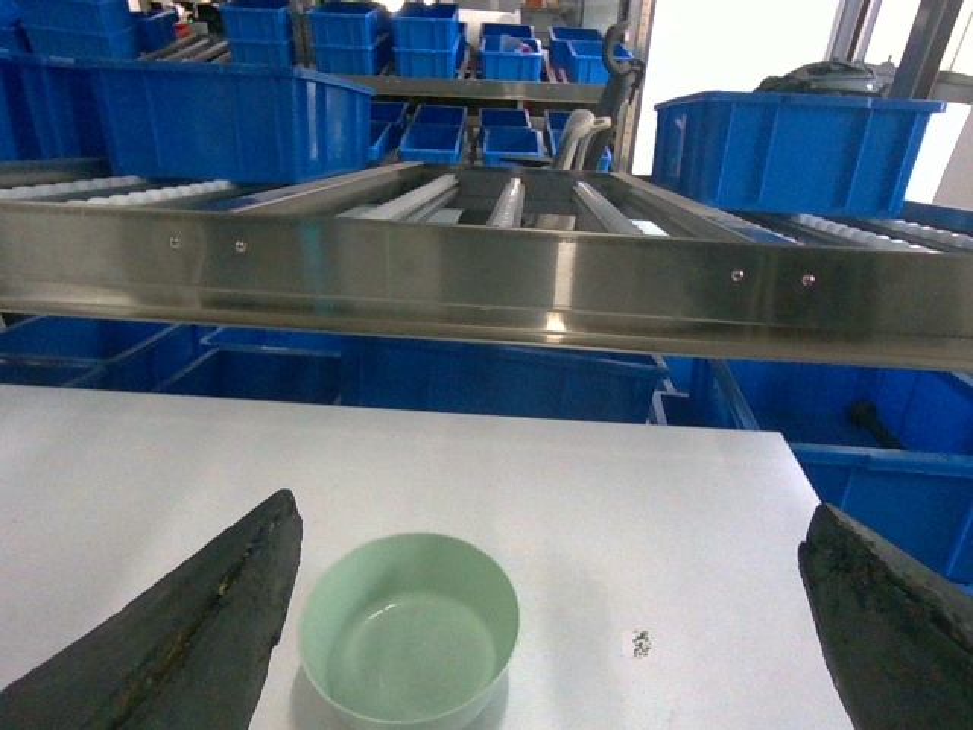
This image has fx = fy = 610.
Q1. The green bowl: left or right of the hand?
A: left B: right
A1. A: left

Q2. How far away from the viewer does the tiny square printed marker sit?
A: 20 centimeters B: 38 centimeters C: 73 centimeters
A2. B: 38 centimeters

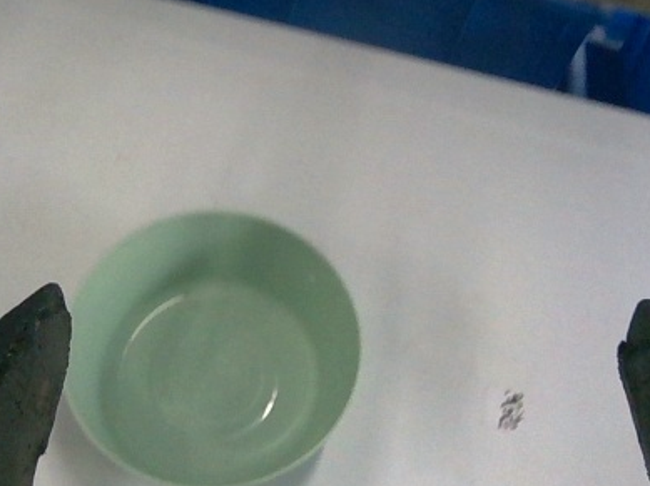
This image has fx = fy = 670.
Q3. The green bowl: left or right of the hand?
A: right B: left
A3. B: left

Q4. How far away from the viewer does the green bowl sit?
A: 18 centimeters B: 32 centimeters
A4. B: 32 centimeters

